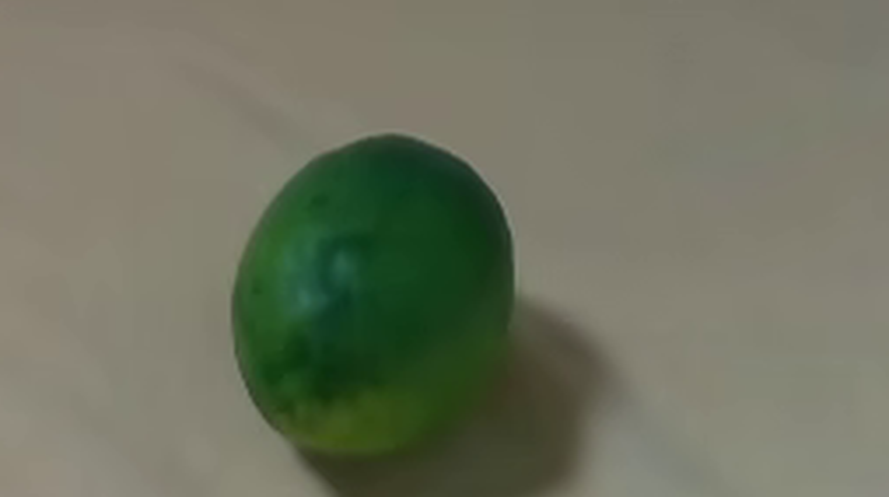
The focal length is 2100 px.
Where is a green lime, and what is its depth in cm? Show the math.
Pixel: (372, 295)
Endpoints: (374, 138), (374, 456)
Size in pixels = 456 - 138 = 318 px
Physical size: about 7.2 cm
Distance = focal length * physical size / size in pixels = 2100 * 7.2 / 318 = 47.5 cm
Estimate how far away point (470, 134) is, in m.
0.58
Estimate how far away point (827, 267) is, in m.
0.56
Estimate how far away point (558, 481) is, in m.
0.49
